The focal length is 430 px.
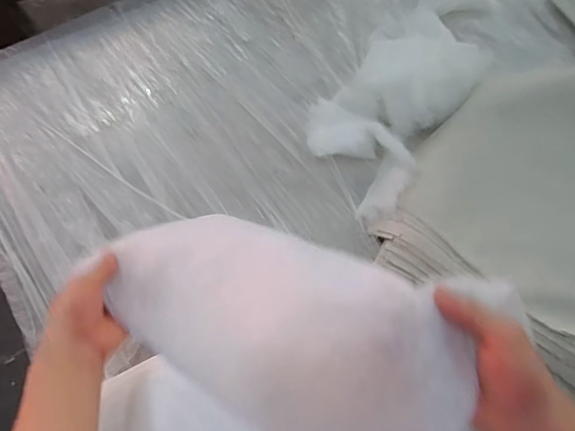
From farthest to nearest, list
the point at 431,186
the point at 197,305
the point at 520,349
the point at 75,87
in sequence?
the point at 75,87
the point at 431,186
the point at 197,305
the point at 520,349

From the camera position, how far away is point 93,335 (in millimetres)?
444

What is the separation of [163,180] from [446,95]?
22.68 inches

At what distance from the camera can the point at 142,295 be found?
490 mm

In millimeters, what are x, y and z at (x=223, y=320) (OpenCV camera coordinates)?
(-68, 110, 454)

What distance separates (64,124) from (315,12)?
63.2cm

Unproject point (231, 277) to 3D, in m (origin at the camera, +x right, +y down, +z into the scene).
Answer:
(-0.062, 0.067, 0.467)

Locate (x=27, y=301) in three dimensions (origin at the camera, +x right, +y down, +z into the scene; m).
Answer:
(-0.450, 0.149, 0.734)

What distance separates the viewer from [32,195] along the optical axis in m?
0.82

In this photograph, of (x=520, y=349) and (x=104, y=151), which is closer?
(x=520, y=349)

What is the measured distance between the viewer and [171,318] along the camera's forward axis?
1.557 ft

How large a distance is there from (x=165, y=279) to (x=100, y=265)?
0.250 ft

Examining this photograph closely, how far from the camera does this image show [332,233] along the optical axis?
2.653 ft

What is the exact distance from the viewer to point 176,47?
995 millimetres

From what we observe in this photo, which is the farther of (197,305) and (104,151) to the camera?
(104,151)

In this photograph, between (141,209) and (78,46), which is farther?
(78,46)

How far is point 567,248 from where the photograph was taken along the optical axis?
0.74 metres

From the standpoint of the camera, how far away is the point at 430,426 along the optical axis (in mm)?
359

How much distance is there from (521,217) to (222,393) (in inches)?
24.00

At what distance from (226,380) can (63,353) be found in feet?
0.53

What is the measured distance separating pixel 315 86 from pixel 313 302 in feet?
2.13

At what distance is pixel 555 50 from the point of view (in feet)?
3.32

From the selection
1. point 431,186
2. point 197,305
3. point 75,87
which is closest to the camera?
point 197,305
